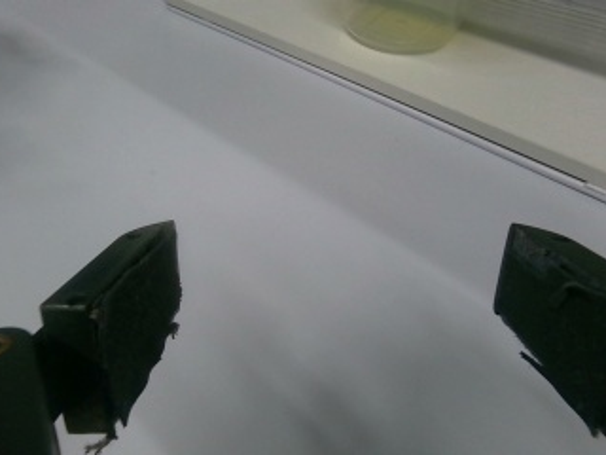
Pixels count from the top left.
How far back from the lens is the spot at (0,91)? I need it in cm. Tell me briefly.

It's roughly 27.5 centimetres from the lens.

In this picture, how far from the camera is the spot at (262,31)? I need it in cm. Tell me briefly.

28.5 centimetres from the camera.

Between the spot at (444,391) and the spot at (67,338), what's closest to the camera? Tell me briefly.

The spot at (67,338).

